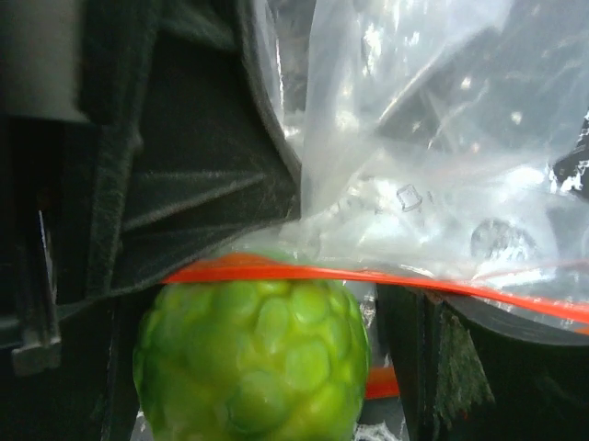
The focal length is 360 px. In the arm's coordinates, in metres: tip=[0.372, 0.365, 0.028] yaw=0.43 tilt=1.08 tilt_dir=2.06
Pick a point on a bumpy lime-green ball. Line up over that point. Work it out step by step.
Bumpy lime-green ball: at (240, 360)
Spot straight below the gripper: (275, 264)
Offset right in the image ≈ 0.000 m
Offset up in the image ≈ -0.027 m
Image right, in the arm's axes = (cos(yaw), sin(yaw)) = (cos(0.43), sin(0.43)) = (0.909, 0.417)
Image up, in the arm's axes = (-sin(yaw), cos(yaw)) = (-0.417, 0.909)
Move = offset right × image right + offset up × image up = 0.000 × (0.909, 0.417) + (-0.027) × (-0.417, 0.909) = (0.011, -0.025) m
Goal = tip + move = (0.372, 0.365) + (0.011, -0.025) = (0.383, 0.340) m
Length of the move = √(0.011² + (-0.025)²) = 0.027 m
Already lined up (within 0.02 m)? 0.027 ≥ 0.02, so no
